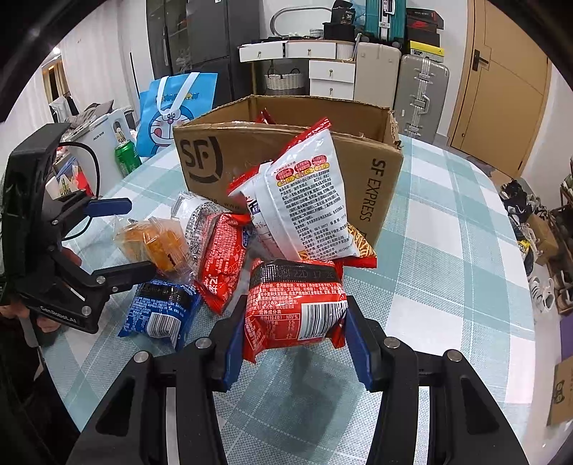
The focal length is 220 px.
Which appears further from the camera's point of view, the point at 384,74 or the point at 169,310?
the point at 384,74

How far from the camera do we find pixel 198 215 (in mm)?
198

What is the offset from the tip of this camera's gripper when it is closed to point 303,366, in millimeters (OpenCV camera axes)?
(4, 62, 33)

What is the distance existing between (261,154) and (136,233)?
126mm

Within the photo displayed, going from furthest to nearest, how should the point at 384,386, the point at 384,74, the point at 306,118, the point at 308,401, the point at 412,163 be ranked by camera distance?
the point at 384,74 → the point at 412,163 → the point at 306,118 → the point at 308,401 → the point at 384,386

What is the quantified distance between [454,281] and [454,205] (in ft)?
0.542

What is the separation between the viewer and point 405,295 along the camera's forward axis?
0.201 m

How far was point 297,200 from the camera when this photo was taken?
130 mm

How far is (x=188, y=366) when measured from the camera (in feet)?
0.199

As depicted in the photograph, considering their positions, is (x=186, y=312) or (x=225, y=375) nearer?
(x=225, y=375)

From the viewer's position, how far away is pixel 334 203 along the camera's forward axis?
12.6 centimetres

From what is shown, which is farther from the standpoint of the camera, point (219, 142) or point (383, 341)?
point (219, 142)

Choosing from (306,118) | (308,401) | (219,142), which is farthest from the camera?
(306,118)

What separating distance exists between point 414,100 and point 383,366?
6.586 feet

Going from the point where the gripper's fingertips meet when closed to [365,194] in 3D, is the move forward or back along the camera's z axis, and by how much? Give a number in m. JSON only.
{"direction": "forward", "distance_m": 0.038}

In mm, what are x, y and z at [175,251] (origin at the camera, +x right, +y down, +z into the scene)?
(-105, 4, 170)

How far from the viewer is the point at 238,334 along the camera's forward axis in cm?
8.5

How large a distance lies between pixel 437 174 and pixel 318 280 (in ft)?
1.314

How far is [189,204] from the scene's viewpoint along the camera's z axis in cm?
20.9

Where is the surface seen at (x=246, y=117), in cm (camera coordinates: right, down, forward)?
(-8.3, -21.3, 30.9)

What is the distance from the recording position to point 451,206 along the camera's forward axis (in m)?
0.297

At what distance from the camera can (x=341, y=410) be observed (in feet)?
0.449

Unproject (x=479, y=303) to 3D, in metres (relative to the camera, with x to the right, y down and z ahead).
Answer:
(0.215, 0.066, 0.186)

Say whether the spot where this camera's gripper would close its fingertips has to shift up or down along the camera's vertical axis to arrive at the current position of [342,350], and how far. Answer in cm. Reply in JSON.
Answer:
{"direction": "down", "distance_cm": 5.1}

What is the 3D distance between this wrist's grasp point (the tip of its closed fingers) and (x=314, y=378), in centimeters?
7.6

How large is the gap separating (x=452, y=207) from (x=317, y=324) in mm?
329

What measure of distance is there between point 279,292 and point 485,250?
0.313m
